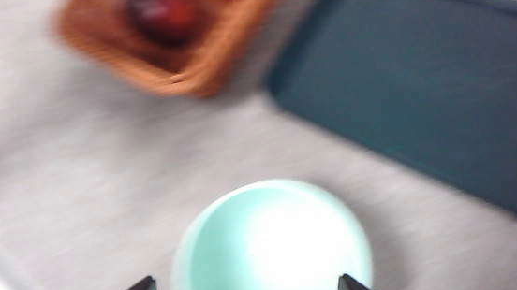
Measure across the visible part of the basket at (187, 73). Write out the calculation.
True size ~ 18.7 cm
Edge pixels: (55, 31), (256, 31)
Size in pixels = 256 - 55 = 201 px
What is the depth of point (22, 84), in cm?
47.9
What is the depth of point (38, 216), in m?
0.40
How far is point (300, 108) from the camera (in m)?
0.35
